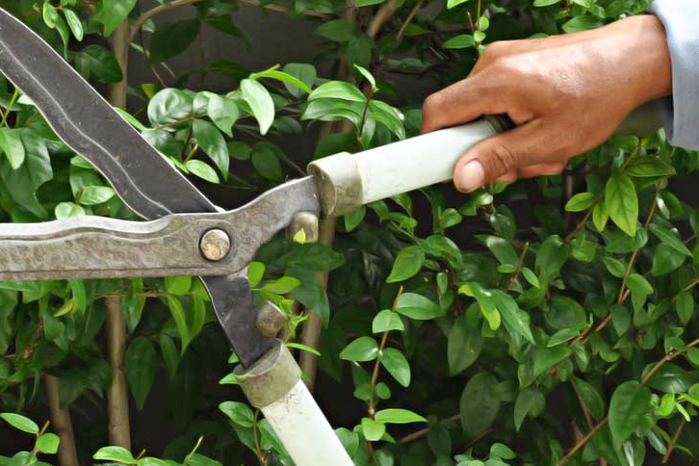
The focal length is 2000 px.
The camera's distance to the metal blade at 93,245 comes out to 1.2m.
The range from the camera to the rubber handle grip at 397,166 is 1.3m.
